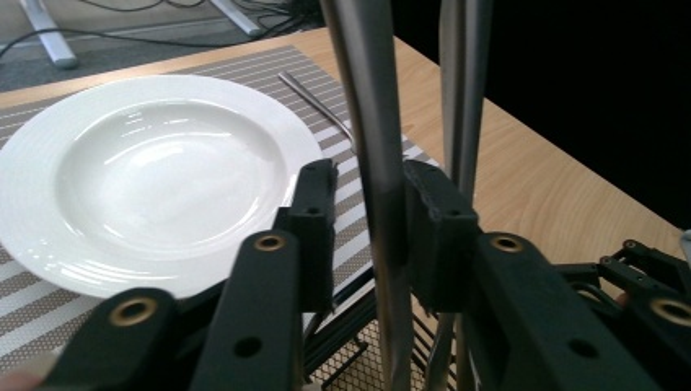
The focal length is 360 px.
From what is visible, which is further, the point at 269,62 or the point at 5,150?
the point at 269,62

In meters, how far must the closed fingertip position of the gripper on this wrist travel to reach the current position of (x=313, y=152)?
0.186

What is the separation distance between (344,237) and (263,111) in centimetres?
13.2

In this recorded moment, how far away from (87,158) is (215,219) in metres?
0.102

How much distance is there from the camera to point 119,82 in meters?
0.290

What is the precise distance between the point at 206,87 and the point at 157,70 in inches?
3.85

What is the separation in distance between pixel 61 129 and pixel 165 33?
1.621 m

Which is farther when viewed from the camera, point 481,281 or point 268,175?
point 268,175

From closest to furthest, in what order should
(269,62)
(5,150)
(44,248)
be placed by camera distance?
(44,248) → (5,150) → (269,62)

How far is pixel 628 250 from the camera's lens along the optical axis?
26.8 centimetres

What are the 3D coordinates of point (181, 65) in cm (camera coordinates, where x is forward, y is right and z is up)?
(38.2, -17.8, 14.1)

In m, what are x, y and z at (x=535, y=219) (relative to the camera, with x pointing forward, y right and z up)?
(0.349, 0.188, -0.023)

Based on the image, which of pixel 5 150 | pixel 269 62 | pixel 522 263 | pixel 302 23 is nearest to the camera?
pixel 522 263

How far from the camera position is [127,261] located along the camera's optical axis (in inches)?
8.12

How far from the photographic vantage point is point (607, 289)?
0.955 ft

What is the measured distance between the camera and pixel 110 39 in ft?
4.794

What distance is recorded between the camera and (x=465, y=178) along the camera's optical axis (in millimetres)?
94

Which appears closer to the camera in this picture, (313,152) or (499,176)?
(313,152)

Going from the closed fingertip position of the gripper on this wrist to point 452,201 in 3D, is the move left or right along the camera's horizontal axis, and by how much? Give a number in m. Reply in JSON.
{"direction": "right", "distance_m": 0.020}

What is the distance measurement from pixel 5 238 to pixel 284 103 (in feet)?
0.831

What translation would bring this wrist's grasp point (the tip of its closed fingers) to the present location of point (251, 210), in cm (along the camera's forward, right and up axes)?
(16.1, -7.6, -1.6)

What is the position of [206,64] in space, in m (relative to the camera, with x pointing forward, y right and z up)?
(0.392, -0.155, 0.147)

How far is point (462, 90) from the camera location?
0.286 feet

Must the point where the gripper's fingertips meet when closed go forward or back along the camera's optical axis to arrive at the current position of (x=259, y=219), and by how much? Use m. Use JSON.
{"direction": "forward", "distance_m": 0.154}

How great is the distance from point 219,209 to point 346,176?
0.384ft

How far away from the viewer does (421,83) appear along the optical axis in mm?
468

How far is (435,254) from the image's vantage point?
0.252 feet
